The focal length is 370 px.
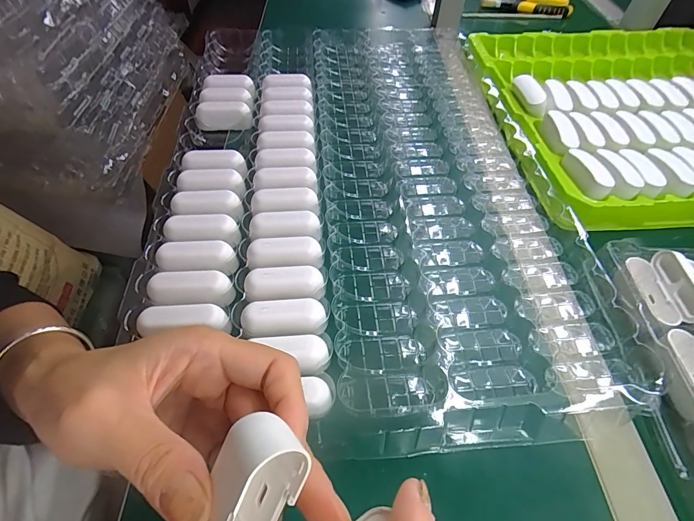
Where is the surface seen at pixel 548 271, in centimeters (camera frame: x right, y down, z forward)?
(18.2, 1.0, 33.6)

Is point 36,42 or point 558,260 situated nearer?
point 558,260

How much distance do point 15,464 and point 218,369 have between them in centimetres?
22.2

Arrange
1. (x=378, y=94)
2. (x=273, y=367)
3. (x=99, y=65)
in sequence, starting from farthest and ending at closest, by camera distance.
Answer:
(x=99, y=65), (x=378, y=94), (x=273, y=367)

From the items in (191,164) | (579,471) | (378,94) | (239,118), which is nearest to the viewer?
(579,471)

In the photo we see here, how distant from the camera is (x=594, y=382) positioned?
10.77 inches

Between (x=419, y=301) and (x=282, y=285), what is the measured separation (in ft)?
0.380

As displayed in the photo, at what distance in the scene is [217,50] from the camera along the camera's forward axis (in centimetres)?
54.6

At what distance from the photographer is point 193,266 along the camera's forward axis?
302 millimetres

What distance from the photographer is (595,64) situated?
1.775 ft

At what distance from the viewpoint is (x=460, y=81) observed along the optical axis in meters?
0.524

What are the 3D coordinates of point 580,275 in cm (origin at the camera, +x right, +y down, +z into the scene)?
(20.9, 1.4, 33.2)

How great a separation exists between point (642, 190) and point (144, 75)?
41.55 inches

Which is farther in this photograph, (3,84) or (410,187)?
(3,84)

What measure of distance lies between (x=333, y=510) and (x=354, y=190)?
1.015ft

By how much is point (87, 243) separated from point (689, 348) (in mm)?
1108

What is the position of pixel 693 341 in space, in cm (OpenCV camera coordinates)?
(25.9, 6.1, 27.8)

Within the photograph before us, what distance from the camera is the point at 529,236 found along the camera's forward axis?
1.181ft

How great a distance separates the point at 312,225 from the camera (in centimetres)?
33.4

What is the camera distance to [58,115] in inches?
25.32

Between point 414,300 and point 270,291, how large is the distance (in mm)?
121

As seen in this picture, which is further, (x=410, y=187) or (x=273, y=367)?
(x=410, y=187)

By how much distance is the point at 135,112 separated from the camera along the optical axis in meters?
0.900
